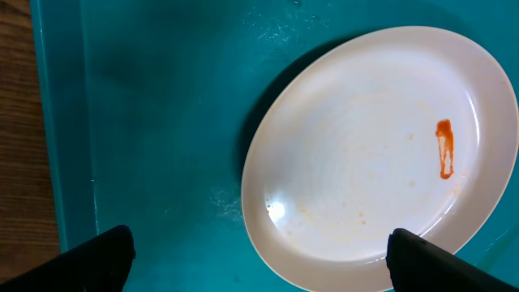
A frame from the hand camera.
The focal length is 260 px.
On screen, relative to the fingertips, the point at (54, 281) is lower.
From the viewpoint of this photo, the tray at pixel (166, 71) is 14 centimeters away.
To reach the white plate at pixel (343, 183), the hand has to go right.
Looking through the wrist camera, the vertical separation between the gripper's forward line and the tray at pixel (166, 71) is 5 centimeters up.
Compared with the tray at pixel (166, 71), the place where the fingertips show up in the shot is lower.
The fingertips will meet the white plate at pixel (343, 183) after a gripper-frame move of 6 centimeters right, 3 centimeters down and 8 centimeters forward.
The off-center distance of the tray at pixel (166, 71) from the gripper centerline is 5 centimeters left.
